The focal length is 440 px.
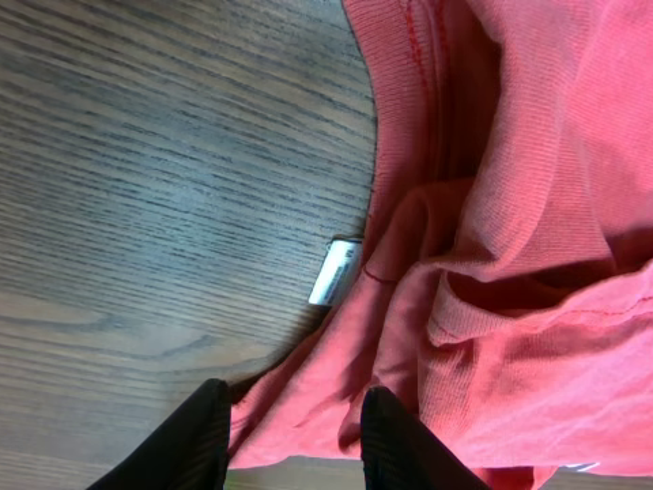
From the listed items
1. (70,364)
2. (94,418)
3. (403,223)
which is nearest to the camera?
(403,223)

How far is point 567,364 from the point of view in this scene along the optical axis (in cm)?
13.9

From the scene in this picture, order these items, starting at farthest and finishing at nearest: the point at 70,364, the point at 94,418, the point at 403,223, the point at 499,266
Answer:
the point at 94,418 → the point at 70,364 → the point at 403,223 → the point at 499,266

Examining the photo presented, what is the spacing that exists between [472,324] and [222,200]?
0.084 meters

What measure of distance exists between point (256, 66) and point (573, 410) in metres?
0.155

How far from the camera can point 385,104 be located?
0.125m

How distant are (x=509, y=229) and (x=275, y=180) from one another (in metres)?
0.068

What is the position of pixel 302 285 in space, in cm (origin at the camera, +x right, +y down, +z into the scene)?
(-0.9, 1.5, 16.4)

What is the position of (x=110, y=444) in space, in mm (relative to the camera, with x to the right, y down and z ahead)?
(-112, 104, 222)

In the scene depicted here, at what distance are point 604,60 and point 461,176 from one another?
45 mm

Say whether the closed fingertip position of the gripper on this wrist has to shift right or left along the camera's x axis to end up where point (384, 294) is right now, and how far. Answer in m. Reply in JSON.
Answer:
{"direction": "right", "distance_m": 0.026}

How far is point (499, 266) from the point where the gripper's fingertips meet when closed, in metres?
0.063

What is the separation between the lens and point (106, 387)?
19.2 centimetres

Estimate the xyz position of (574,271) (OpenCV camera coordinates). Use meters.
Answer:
(0.074, 0.008, 0.136)

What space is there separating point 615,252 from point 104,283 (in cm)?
17.6

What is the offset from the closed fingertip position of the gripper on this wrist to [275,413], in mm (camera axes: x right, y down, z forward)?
(-14, 35, 86)

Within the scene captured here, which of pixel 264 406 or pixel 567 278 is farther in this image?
pixel 264 406

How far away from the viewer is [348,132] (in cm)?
12.9

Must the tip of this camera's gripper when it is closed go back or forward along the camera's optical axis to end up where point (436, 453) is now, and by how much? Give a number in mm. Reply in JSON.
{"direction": "back", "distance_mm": 31}

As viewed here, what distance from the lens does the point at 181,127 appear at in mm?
123

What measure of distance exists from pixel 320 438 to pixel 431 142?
13.6 centimetres

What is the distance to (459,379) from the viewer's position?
0.135 metres

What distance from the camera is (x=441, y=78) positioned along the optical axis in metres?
0.121

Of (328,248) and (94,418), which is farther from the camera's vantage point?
(94,418)

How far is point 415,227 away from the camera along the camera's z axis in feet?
0.452

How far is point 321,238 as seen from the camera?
0.499 ft
